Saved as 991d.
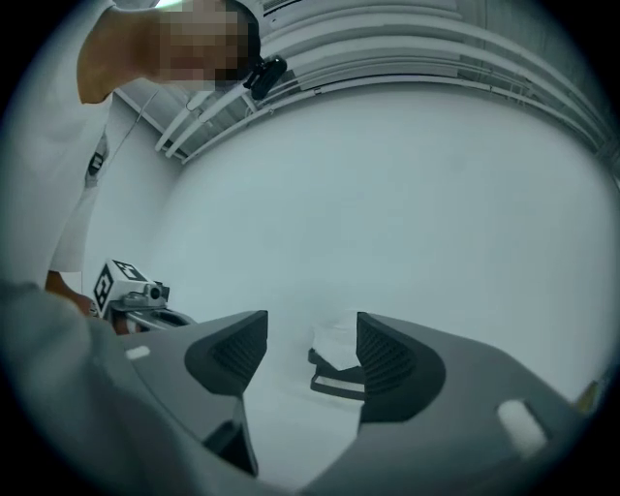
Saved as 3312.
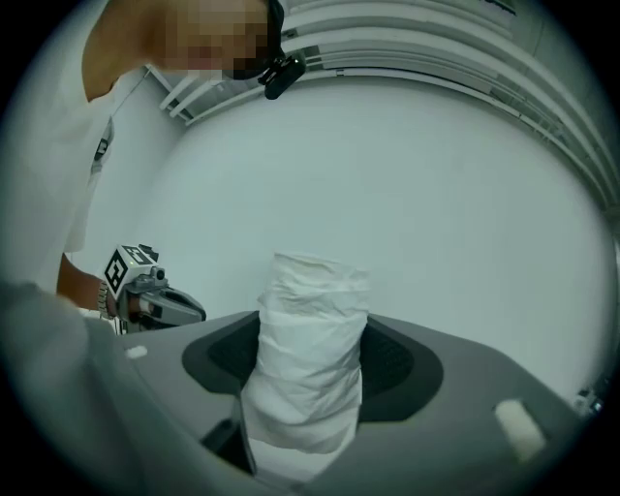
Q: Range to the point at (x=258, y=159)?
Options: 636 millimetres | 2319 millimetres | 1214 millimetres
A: 636 millimetres
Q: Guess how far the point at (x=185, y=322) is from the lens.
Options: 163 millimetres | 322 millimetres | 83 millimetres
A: 163 millimetres
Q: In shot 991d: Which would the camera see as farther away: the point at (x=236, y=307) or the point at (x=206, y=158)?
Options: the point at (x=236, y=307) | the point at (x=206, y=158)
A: the point at (x=206, y=158)
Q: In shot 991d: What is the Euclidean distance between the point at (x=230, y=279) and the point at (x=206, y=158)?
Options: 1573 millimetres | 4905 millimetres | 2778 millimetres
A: 1573 millimetres
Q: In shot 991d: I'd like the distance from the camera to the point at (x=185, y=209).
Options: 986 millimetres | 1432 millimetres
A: 986 millimetres
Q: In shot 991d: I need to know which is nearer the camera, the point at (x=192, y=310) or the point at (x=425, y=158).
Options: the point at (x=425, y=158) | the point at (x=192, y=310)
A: the point at (x=425, y=158)
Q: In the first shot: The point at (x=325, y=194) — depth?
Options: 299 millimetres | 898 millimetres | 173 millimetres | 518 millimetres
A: 518 millimetres
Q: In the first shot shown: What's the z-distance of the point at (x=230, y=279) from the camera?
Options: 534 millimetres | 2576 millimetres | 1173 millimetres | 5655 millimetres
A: 534 millimetres
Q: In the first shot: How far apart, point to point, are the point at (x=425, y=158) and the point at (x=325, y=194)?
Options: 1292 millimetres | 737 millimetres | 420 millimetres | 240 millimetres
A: 420 millimetres
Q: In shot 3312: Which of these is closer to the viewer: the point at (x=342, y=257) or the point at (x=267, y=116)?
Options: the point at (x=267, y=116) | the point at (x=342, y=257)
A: the point at (x=342, y=257)
